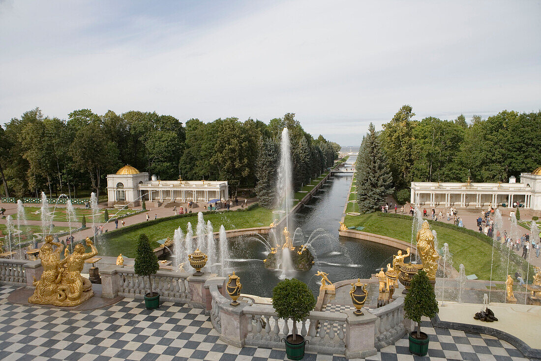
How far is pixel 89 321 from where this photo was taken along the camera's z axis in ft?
37.2

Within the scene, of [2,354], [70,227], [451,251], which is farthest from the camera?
[70,227]

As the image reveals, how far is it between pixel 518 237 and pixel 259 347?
28.3 meters

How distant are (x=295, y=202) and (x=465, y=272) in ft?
107

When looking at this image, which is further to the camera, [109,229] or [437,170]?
[437,170]

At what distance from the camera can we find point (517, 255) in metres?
24.9

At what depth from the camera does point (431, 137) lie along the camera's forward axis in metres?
53.6

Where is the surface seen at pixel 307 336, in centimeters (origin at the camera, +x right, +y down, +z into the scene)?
(95, 402, 934)

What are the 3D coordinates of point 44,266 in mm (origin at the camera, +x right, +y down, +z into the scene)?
(-7765, 2940, 12430)

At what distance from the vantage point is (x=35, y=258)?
21.7m

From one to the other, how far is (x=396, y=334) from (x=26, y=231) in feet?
126

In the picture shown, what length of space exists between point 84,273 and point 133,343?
14.8 meters

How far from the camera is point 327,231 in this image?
38375mm

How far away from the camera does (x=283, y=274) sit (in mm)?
24984

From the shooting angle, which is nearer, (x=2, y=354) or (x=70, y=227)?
(x=2, y=354)

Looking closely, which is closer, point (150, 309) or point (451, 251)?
point (150, 309)

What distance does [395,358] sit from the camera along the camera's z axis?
8852mm

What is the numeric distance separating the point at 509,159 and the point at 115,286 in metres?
51.8

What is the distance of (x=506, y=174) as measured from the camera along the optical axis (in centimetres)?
4925

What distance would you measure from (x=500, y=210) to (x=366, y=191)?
15887 millimetres

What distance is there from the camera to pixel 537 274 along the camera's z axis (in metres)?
17.2

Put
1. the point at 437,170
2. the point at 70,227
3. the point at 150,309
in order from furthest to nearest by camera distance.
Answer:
the point at 437,170
the point at 70,227
the point at 150,309

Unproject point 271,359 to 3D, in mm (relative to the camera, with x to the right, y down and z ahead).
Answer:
(30, 4419, 8930)
